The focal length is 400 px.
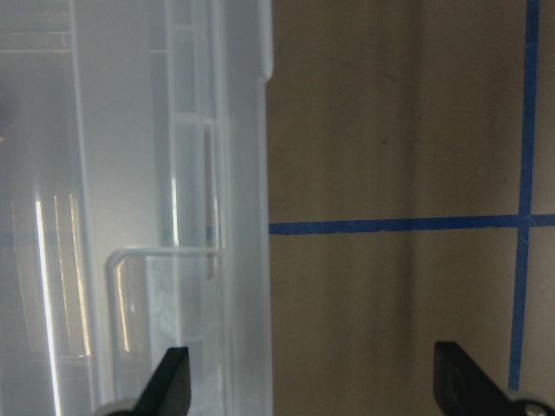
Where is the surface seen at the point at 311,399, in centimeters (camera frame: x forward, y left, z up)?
(34.2, -2.8, -16.3)

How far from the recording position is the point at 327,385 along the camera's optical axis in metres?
0.341

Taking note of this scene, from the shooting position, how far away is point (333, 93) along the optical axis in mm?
307

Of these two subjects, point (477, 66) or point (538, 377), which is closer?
point (477, 66)

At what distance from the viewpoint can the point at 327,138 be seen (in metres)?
0.312

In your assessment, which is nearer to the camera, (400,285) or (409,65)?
(409,65)

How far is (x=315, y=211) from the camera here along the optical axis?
12.58 inches

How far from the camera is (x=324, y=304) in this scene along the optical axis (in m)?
0.331

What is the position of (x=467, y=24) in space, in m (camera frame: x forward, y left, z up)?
(0.303, -0.142, 0.139)

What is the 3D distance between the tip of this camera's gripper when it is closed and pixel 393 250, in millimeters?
186

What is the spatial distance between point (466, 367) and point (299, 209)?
8.10 inches

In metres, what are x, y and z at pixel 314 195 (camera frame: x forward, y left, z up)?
(0.318, -0.028, 0.010)

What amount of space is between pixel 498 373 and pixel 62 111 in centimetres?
41.0

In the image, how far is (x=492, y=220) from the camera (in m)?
0.325

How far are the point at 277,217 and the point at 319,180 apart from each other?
4.4 centimetres

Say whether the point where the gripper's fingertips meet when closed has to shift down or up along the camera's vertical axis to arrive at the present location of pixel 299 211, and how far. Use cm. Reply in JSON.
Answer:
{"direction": "up", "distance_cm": 5.5}

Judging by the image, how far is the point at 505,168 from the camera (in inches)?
12.57

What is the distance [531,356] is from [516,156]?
17.2 cm

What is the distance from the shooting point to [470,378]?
0.388 ft

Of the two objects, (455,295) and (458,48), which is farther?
(455,295)

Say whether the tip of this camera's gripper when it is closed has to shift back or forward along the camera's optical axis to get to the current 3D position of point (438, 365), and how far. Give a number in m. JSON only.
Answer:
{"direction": "back", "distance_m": 0.019}

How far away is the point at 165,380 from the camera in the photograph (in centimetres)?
12.1

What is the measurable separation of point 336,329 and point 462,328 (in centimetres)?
10.6

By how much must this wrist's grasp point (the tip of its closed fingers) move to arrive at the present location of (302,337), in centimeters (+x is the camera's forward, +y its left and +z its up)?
(17.4, -0.7, -5.0)

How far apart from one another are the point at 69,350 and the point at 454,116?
355mm
